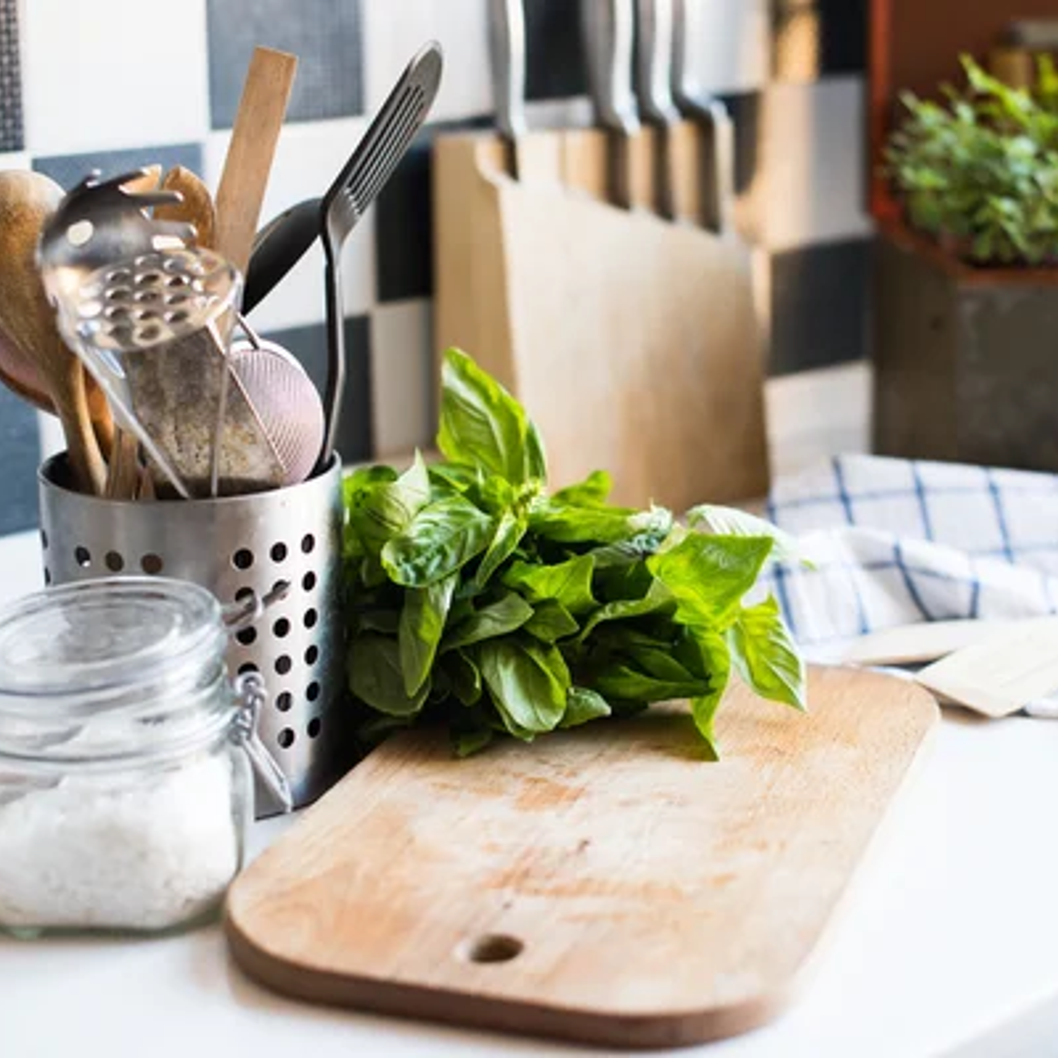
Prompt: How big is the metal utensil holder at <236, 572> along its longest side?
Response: Approximately 17 centimetres.

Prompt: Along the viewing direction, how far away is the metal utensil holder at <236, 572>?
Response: Approximately 135 centimetres.

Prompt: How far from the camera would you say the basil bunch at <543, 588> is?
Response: Approximately 141 centimetres.

